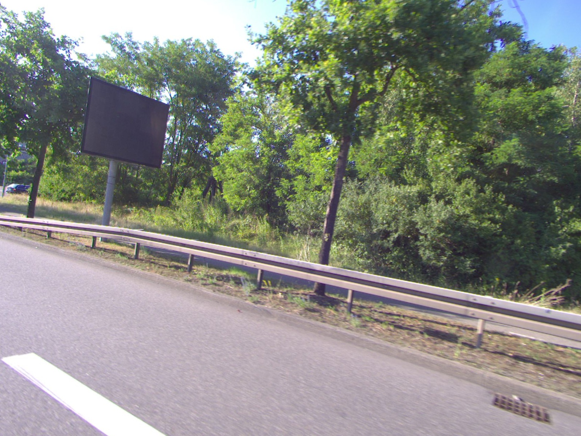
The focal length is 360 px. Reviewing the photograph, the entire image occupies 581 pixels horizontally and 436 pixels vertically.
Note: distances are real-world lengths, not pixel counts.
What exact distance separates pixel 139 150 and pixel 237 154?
23.2ft

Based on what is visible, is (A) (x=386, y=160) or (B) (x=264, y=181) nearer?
(A) (x=386, y=160)

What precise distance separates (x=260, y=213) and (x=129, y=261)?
10009mm

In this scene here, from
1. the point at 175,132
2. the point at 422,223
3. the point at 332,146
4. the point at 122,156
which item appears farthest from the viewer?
the point at 175,132

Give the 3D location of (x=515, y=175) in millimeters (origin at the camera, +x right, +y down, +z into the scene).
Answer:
(8084, -1478, 12872)

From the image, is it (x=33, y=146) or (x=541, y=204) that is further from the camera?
(x=33, y=146)

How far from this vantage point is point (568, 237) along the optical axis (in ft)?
35.7

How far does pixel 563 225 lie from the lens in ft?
35.7

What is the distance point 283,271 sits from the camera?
6.46 m

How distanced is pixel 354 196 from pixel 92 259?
837cm

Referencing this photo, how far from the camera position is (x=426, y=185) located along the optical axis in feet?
39.7

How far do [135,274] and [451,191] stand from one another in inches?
367

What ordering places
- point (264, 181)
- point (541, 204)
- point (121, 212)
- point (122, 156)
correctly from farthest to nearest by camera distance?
point (121, 212) → point (264, 181) → point (541, 204) → point (122, 156)

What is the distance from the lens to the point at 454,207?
35.4 ft

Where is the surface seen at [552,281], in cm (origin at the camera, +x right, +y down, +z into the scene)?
(723, 167, 978)

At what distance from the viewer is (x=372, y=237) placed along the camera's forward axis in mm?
11103

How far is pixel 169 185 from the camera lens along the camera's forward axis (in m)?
30.3

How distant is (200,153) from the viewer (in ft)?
92.9

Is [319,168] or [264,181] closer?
[319,168]

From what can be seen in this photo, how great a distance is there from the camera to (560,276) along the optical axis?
9.85m

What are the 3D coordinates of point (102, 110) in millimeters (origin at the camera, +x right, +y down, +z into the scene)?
(-5522, -3042, 10649)

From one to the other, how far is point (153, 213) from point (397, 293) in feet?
65.8

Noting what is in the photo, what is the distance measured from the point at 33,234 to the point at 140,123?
16.3 ft
